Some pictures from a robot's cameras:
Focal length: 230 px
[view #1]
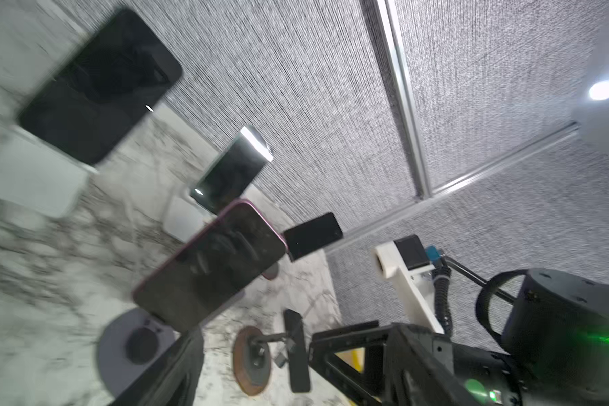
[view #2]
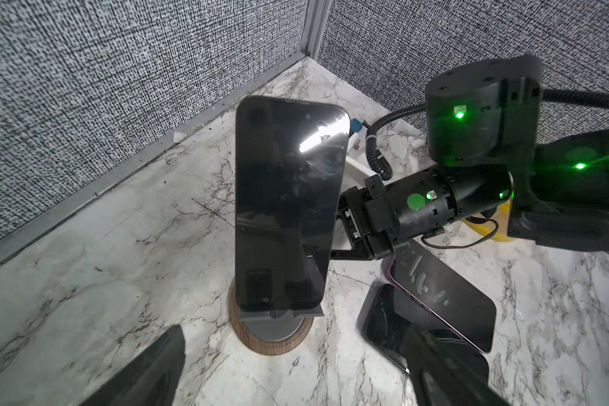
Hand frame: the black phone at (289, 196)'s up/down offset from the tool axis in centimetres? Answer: Up: 2.9 cm
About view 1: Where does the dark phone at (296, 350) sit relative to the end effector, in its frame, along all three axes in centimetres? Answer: Right: 1.0 cm, down: 36.2 cm, forward: 22.4 cm
